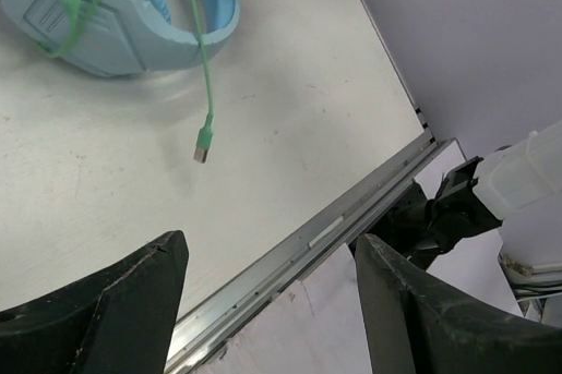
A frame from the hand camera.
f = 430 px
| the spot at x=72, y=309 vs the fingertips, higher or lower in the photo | lower |
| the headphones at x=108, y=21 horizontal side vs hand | left |
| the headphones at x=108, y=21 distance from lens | 0.309 m |
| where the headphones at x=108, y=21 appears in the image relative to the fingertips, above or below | above |
